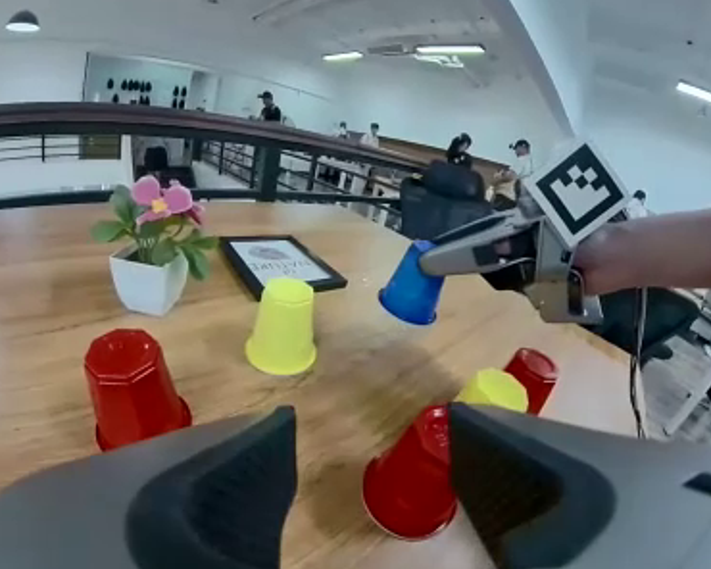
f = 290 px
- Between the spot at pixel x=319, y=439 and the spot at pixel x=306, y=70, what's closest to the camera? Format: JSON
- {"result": "spot at pixel x=319, y=439"}
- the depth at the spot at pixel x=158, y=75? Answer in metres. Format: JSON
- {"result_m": 4.29}
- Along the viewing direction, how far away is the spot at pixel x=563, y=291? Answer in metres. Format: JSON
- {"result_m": 0.22}
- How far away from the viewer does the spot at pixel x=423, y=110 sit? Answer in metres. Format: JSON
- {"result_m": 4.58}
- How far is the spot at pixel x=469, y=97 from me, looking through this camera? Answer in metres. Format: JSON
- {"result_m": 4.09}
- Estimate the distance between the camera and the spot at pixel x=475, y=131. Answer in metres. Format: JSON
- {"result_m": 4.19}
